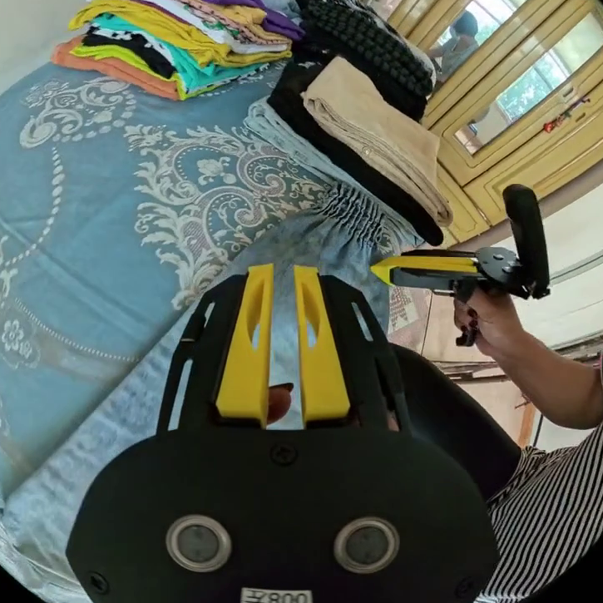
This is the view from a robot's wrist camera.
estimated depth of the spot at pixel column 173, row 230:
24 centimetres.
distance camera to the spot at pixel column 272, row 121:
29 centimetres.
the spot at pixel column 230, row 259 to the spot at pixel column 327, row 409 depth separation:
20 centimetres.
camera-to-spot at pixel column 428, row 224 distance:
36 centimetres.
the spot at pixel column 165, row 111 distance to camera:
26 centimetres.
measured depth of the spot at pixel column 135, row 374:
19 centimetres.
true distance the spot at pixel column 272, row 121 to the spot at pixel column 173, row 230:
22 centimetres.
